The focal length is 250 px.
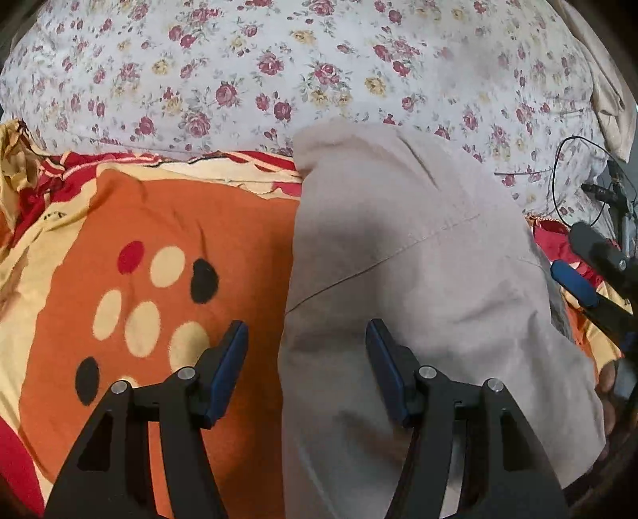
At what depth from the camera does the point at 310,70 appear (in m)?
0.205

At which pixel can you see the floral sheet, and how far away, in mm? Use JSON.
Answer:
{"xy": [279, 60], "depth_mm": 199}

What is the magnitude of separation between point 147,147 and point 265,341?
27.4cm

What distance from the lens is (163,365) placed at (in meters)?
0.120

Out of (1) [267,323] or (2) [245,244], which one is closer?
(1) [267,323]

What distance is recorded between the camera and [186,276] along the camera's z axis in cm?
15.9

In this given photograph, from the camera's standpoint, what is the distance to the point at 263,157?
25.1 centimetres

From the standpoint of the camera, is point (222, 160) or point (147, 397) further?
point (222, 160)

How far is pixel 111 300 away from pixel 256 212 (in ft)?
0.464

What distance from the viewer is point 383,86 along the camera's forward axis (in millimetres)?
215

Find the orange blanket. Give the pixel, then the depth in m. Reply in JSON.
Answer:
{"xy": [160, 224], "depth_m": 0.184}

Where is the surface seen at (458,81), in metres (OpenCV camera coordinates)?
(0.200, -0.238, 0.213)

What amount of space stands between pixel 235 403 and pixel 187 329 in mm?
54

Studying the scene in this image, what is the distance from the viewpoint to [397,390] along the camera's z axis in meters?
0.070

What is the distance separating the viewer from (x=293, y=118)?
232 mm

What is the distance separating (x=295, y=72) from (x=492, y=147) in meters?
0.277

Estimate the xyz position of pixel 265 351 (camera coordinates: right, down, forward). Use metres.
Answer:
(-0.025, 0.054, 0.139)

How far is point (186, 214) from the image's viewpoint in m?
0.195

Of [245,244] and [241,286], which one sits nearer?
[241,286]
